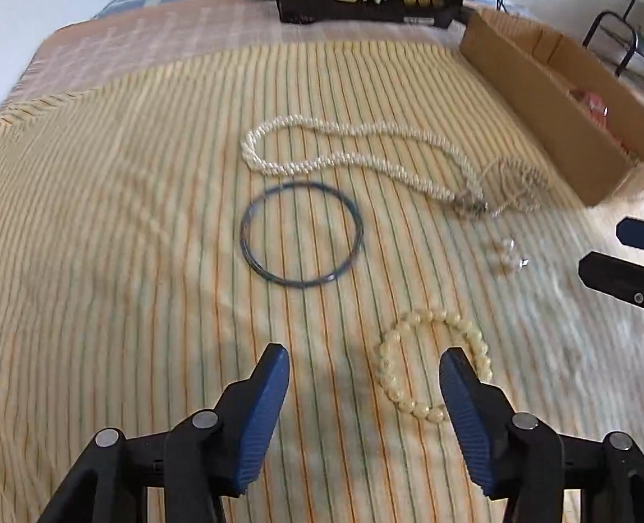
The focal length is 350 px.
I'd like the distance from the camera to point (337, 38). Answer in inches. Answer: 12.7 in
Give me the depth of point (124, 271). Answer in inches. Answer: 7.0 in
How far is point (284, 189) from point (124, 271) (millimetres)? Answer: 109 mm
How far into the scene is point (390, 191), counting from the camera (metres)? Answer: 0.213 m
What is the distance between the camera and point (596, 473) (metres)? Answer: 0.049 m
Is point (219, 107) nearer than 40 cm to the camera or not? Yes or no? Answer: Yes
